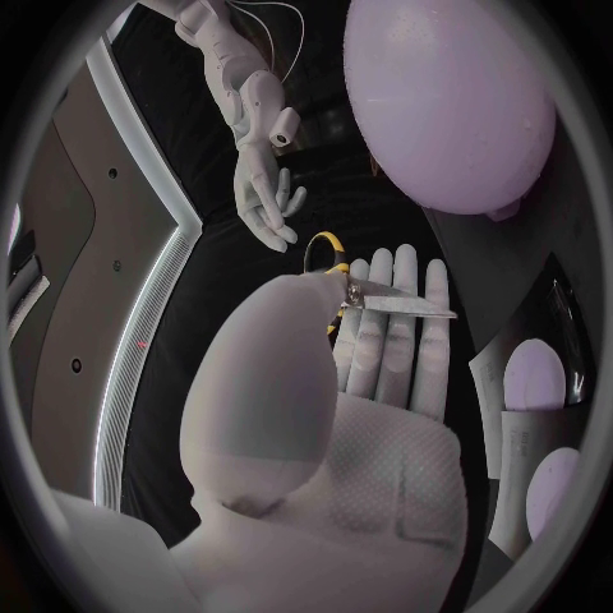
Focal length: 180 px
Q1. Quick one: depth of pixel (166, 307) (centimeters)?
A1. about 111 cm

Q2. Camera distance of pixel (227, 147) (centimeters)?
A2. about 102 cm

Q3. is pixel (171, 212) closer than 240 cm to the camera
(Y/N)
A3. Y

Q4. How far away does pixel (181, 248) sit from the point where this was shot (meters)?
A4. about 1.27 m

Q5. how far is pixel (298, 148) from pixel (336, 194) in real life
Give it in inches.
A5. about 18 in

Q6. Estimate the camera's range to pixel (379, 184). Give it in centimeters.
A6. about 88 cm

